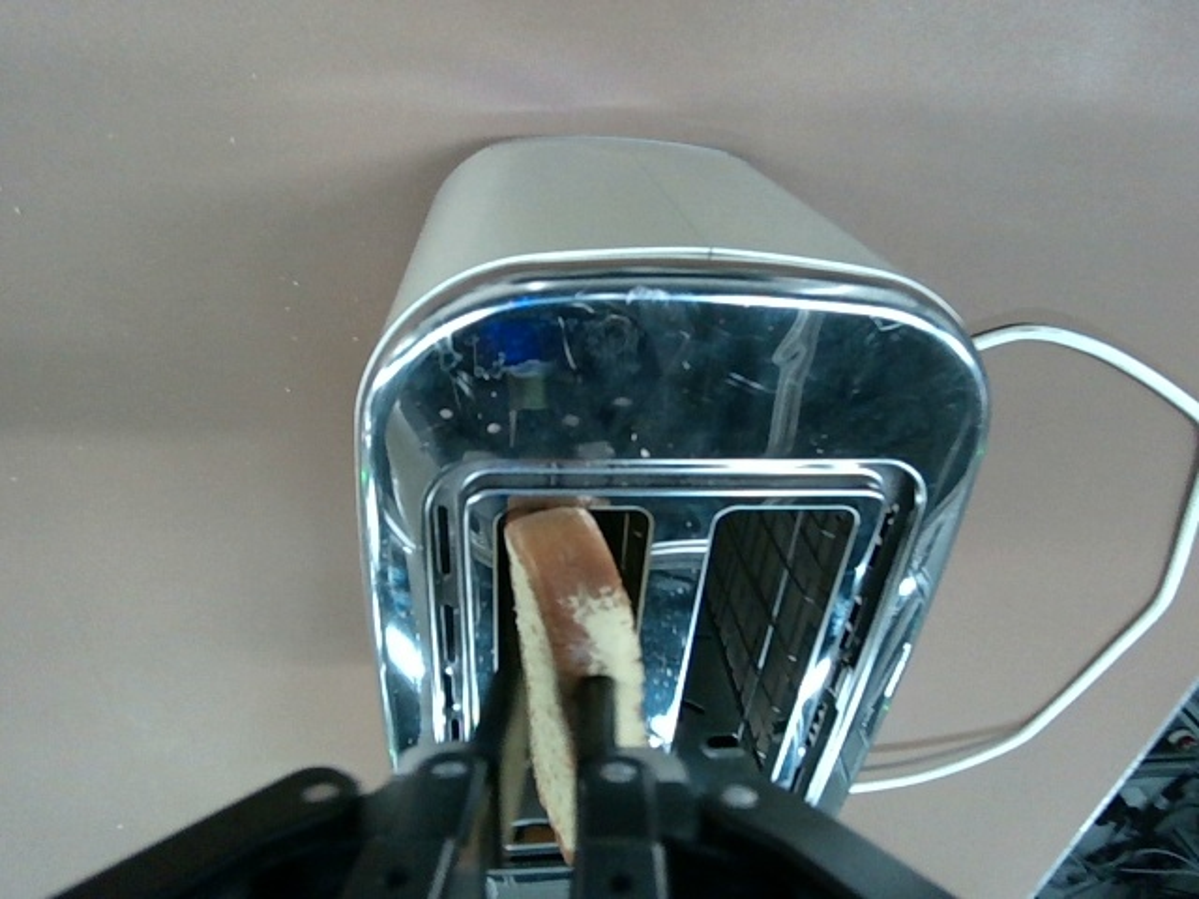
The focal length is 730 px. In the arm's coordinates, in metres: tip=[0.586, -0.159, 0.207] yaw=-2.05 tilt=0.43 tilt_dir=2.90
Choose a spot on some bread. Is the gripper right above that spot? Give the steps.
Bread: at (564, 583)
Where the gripper would land: (556, 716)
Offset right in the image ≈ 0.004 m
Offset up in the image ≈ 0.030 m
Image right, in the arm's axes = (cos(yaw), sin(yaw)) = (cos(-2.05), sin(-2.05)) = (-0.461, -0.887)
Image up, in the arm's axes = (-sin(yaw), cos(yaw)) = (0.887, -0.461)
Move = offset right × image right + offset up × image up = 0.004 × (-0.461, -0.887) + 0.030 × (0.887, -0.461) = (0.025, -0.017) m
Goal = tip + move = (0.586, -0.159) + (0.025, -0.017) = (0.611, -0.176) m
Length of the move = √(0.025² + (-0.017)²) = 0.030 m
Lined up (within 0.02 m)? 0.030 ≥ 0.02, so no
